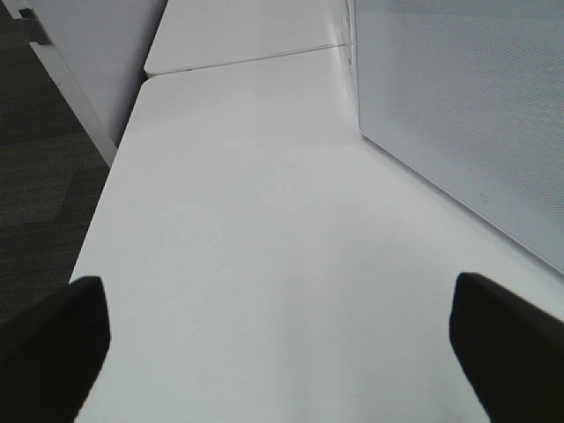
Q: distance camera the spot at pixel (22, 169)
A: 177.9 centimeters
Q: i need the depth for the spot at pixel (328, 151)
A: 52.3 centimeters
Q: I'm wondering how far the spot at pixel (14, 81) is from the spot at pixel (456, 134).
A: 253.0 centimeters
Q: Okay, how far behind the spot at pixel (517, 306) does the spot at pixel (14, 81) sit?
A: 220.9 centimeters
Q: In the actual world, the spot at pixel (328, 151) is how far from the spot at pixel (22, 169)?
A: 167.1 centimeters
